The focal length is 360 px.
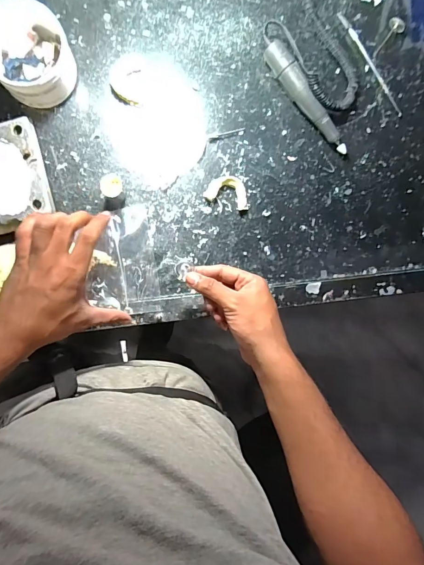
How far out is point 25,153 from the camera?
40.5cm

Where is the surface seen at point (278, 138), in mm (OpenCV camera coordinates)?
(91, -196, 498)

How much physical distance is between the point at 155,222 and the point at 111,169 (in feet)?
0.290

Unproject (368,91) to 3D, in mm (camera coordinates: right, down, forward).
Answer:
(216, -264, 510)

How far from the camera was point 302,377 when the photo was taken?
0.367 m

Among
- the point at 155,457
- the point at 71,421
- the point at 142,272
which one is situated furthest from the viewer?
the point at 142,272

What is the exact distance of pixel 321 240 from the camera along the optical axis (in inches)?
20.01

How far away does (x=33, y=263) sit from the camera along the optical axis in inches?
14.35

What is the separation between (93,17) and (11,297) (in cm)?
37.1

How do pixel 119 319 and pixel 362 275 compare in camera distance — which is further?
pixel 362 275

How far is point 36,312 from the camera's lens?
1.166ft

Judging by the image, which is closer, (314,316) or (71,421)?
(71,421)

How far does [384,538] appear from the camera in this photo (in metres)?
0.311

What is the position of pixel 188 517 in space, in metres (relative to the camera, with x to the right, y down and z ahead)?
(-0.014, 0.143, 0.213)

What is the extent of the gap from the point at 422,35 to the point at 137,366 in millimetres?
609

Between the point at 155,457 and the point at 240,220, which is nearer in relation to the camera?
the point at 155,457

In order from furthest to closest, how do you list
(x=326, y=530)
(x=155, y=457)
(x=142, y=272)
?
(x=142, y=272)
(x=326, y=530)
(x=155, y=457)

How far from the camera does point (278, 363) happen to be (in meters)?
0.374

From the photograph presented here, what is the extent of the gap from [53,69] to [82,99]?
44 millimetres

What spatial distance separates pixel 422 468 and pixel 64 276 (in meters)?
1.572

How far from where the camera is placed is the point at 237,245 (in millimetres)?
493

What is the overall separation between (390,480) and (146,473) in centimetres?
147.5

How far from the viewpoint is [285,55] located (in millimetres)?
466
